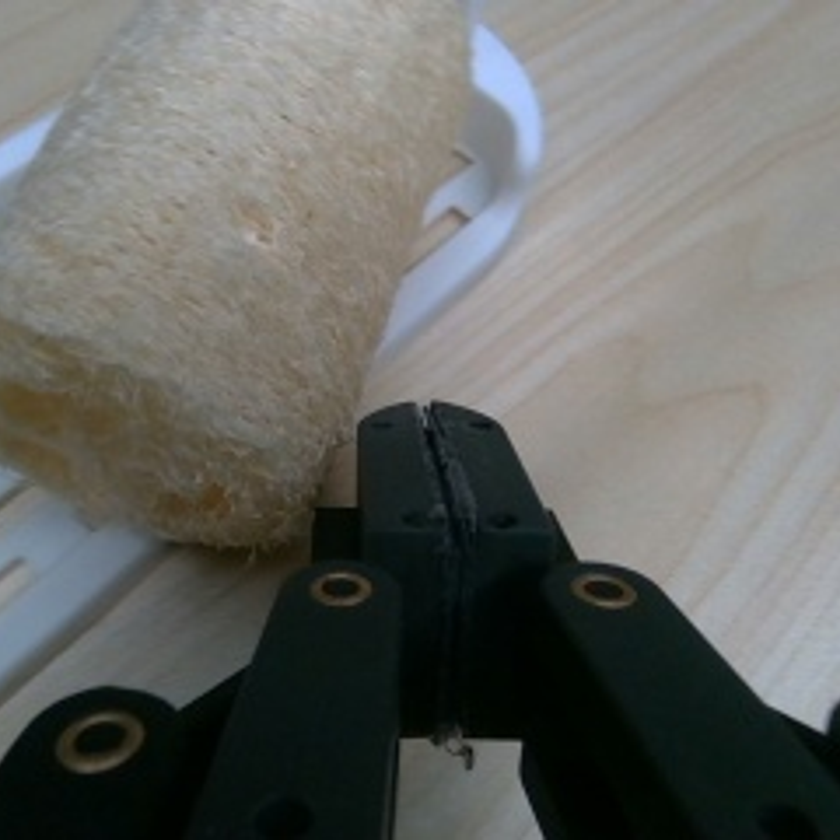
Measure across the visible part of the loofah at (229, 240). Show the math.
Physical size ≈ 4.7 cm
Endpoints: (36, 162), (390, 305)
Apparent size = sqrt((390 - 36)^2 + (305 - 162)^2) = 382 px
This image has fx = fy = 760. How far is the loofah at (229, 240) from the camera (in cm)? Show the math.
Depth = focal length * physical size / apparent size = 760 * 4.7 / 382 = 9.4 cm
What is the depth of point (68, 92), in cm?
14.9
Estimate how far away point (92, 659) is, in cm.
10.7
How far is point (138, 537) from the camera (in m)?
0.110
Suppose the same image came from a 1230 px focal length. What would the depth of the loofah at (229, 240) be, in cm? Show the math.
Depth = focal length * physical size / apparent size = 1230 * 4.7 / 382 = 15.1 cm
